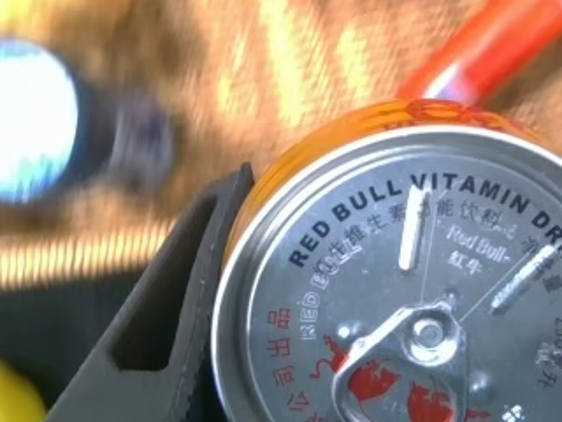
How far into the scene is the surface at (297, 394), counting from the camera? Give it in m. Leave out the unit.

0.088

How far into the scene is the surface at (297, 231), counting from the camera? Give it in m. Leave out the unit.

0.087

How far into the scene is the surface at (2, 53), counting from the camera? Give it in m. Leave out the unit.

0.185

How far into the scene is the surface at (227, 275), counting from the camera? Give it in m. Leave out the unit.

0.087

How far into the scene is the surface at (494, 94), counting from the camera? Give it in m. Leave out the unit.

0.240

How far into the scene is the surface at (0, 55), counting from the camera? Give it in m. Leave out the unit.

0.185

